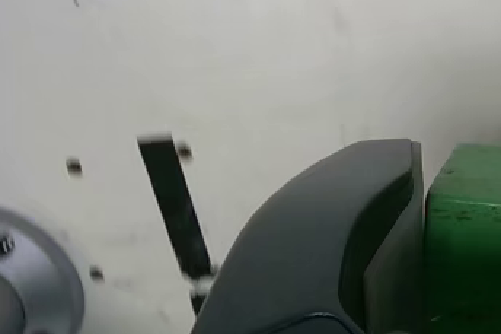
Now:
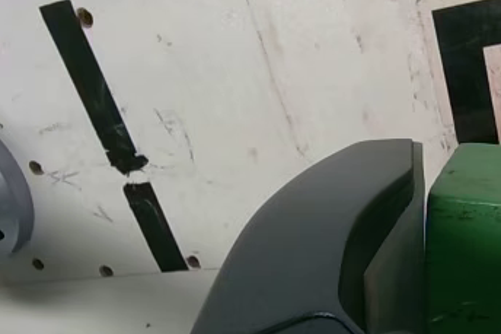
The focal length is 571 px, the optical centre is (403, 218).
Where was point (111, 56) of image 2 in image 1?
[203, 183]
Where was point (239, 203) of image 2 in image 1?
hidden
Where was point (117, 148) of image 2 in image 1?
[191, 259]
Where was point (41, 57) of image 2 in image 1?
[127, 179]
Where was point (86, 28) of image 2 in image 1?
[183, 160]
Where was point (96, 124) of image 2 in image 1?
[174, 239]
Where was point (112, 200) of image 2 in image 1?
[176, 305]
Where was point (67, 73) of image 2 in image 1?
[153, 194]
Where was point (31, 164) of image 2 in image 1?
[92, 272]
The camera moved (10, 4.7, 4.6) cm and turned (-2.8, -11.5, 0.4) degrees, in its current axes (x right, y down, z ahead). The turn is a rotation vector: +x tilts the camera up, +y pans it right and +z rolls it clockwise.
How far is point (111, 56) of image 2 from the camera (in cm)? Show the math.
Match in image 1: (203, 183)
Lens distortion: small
With the camera's turn undone = (203, 183) rotated by (2.8, 11.5, -0.4) degrees = (324, 158)
Parallax in x = 324 − 111 = 213 px
Pixels from centre = 324 − 403 = -79 px
Depth = (focal length × move right − pixels from centre × move ahead) ÷ parallax = (571 × 10 − (-79) × 4.6) ÷ 213 = (5710 − (-363.4)) ÷ 213 = 6073.4 ÷ 213 = 28.5 cm
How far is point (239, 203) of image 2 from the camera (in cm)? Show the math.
Match in image 1: hidden, so can't triangulate
Estimated depth ≈ 30.4 cm
